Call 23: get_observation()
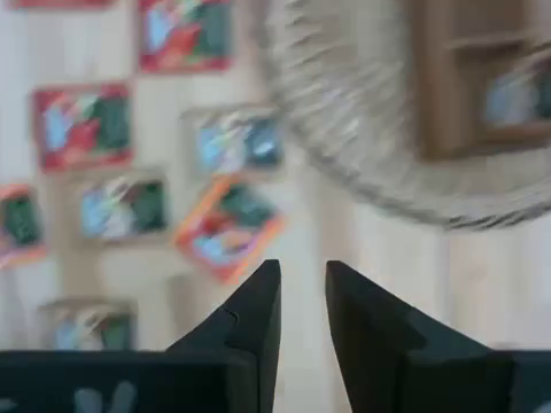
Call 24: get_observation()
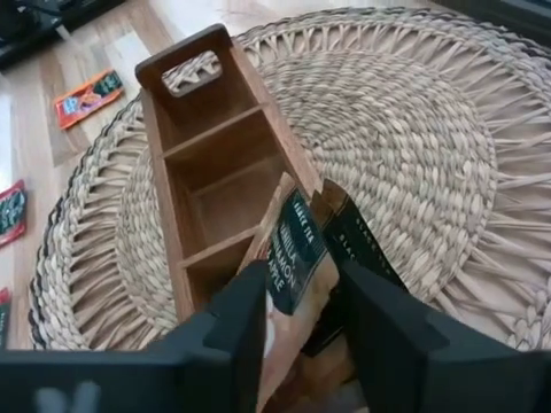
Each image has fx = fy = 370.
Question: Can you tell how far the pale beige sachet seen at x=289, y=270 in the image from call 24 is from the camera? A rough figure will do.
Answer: 0.10 m.

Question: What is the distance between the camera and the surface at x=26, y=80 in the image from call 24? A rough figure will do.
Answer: 0.46 m.

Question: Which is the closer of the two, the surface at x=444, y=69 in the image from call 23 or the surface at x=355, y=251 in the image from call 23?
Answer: The surface at x=444, y=69 in the image from call 23.

